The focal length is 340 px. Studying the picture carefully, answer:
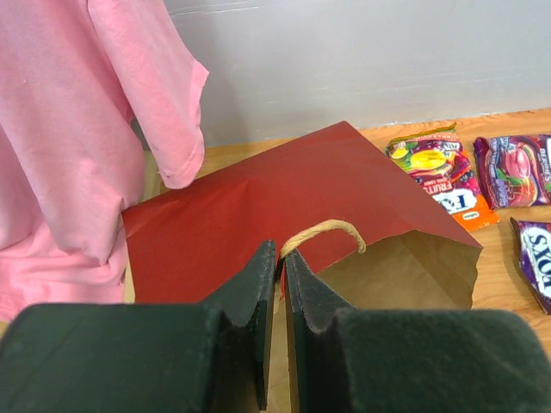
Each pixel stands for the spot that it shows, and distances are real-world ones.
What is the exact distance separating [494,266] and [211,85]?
473mm

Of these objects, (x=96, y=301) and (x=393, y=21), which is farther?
(x=96, y=301)

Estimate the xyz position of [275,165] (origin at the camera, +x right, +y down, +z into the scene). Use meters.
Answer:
(-0.007, -0.054, 0.417)

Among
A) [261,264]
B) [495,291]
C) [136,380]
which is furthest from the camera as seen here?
[495,291]

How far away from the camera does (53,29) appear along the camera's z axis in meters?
0.23

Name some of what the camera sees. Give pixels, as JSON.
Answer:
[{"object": "loop handle", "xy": [323, 227]}]

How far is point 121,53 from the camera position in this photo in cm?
23.8

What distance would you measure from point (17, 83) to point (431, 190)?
1.638 feet

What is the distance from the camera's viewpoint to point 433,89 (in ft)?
1.71

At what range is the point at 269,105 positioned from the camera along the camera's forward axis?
51.4cm

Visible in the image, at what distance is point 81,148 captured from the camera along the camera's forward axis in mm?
328

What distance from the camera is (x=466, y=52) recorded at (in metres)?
0.46

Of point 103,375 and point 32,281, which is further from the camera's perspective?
point 32,281

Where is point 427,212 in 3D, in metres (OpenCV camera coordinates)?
(0.130, 0.002, 0.298)

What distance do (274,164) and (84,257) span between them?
29.0cm

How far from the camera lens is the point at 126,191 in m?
0.39

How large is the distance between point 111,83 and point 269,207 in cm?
18.5

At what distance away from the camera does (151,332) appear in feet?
0.11
